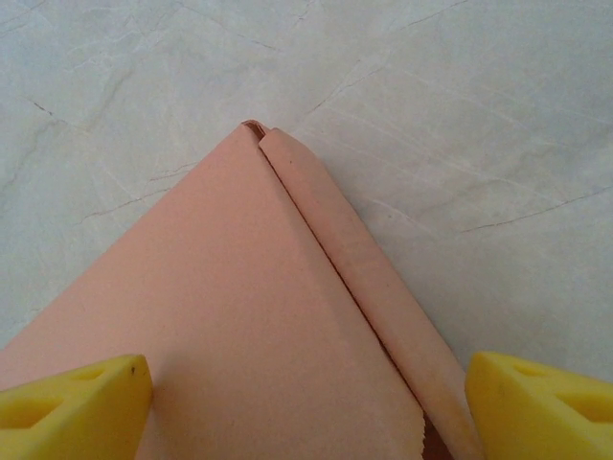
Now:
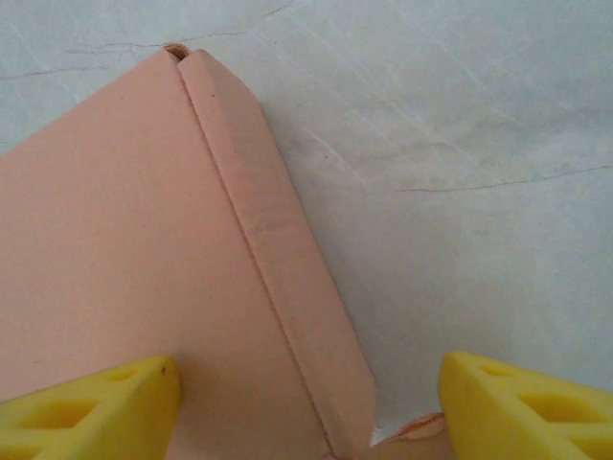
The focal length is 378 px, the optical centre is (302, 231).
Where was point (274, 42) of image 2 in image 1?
[321, 132]
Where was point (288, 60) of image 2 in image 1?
[337, 143]
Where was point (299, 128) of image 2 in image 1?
[359, 197]
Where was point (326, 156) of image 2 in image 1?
[389, 216]
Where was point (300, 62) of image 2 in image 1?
[347, 142]
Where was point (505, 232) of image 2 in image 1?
[581, 247]
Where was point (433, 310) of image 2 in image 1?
[531, 336]
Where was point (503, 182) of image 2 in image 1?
[564, 202]
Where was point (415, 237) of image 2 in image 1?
[493, 270]
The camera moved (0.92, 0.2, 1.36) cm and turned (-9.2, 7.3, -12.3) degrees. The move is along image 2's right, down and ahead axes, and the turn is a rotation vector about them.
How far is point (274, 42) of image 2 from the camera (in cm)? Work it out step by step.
Match in image 1: (321, 132)
Lens distortion: small
With the camera's turn undone = (321, 132) rotated by (9.2, -7.3, 12.3) degrees = (301, 66)
Disparity in x = 301 − 274 = 27 px
Pixels from centre = 301 − 302 = -1 px
Depth = (focal length × move right − pixels from centre × move ahead) / disparity = (378 × 0.92 − (-1) × 1.36) / 27 = (347.76 − (-1.36)) / 27 = 349.12 / 27 = 12.9 cm
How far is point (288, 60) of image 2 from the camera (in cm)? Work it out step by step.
Match in image 1: (337, 143)
Lens distortion: small
With the camera's turn undone = (337, 143) rotated by (9.2, -7.3, 12.3) degrees = (315, 82)
Disparity in x = 315 − 288 = 27 px
Pixels from centre = 315 − 302 = 13 px
Depth = (focal length × move right − pixels from centre × move ahead) / disparity = (378 × 0.92 − 13 × 1.36) / 27 = (347.76 − 17.68) / 27 = 330.08 / 27 = 12.2 cm
